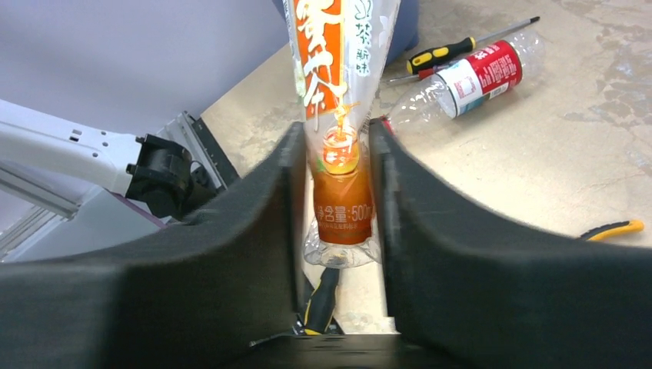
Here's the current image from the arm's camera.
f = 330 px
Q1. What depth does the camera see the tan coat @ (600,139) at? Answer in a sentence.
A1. I can't tell, because I don't see any tan coat.

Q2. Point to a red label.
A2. (500,66)

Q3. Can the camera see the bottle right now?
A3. yes

